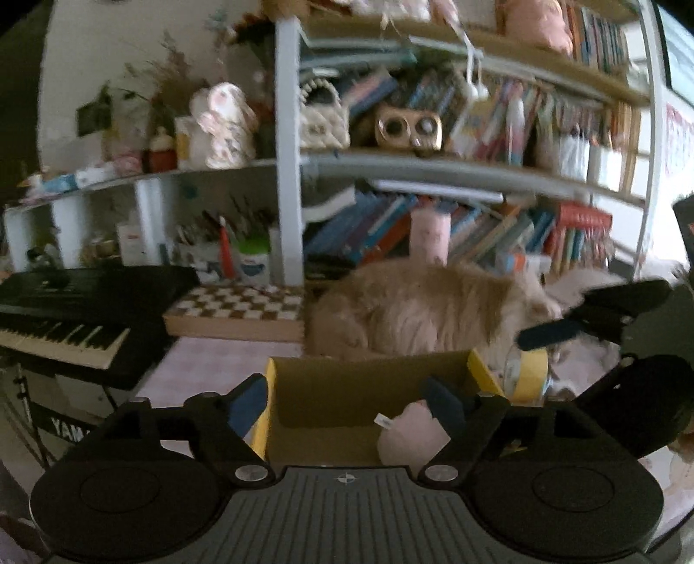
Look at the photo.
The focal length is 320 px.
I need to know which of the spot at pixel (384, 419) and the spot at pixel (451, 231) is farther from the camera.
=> the spot at pixel (451, 231)
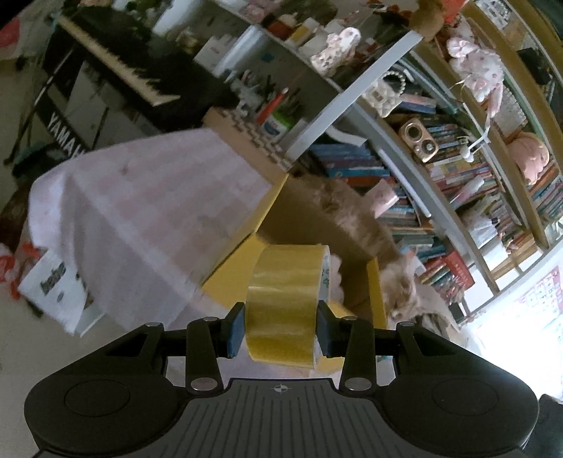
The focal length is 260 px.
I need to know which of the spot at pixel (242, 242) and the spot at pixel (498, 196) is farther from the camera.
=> the spot at pixel (498, 196)
